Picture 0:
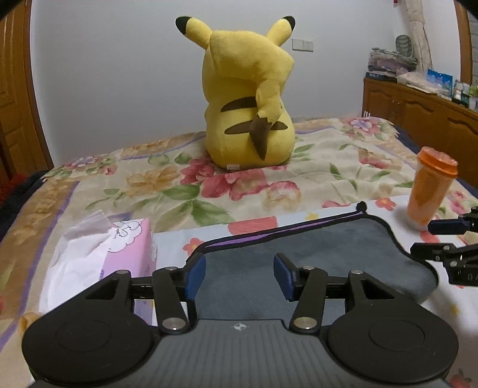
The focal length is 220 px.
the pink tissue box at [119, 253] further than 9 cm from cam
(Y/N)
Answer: Y
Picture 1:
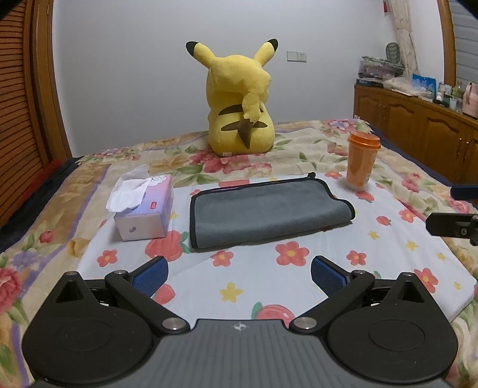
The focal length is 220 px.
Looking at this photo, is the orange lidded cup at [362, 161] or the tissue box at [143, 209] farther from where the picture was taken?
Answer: orange lidded cup
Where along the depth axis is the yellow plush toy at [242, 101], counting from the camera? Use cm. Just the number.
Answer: 64.8
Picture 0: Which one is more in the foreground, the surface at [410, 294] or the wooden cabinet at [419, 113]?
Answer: surface at [410, 294]
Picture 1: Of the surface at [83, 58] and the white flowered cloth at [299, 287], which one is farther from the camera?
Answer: surface at [83, 58]
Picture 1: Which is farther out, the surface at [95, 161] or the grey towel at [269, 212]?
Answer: surface at [95, 161]
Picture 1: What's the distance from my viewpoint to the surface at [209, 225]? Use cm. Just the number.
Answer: 37.4
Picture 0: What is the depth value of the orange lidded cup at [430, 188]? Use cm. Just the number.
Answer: 26.1
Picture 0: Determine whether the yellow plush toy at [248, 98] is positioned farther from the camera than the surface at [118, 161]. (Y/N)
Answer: N
